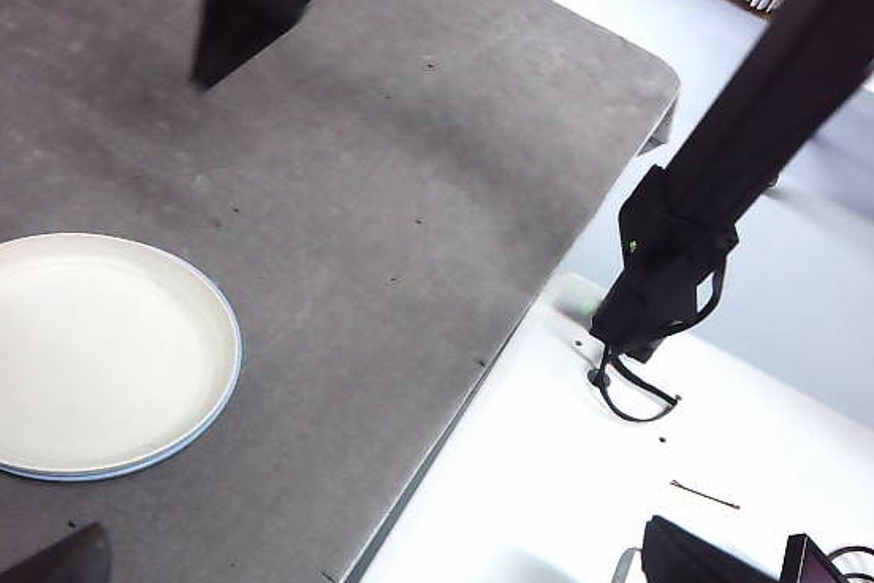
Question: How far in front of the tool tip does the white plate at (70, 350) sit along the approach axis, ignoring sideways offset? I need it in millimeters.
Answer: 370 millimeters

Question: Is the white plate at (70, 350) located at the right of the gripper, in this picture? Reply YES or NO.
Answer: NO

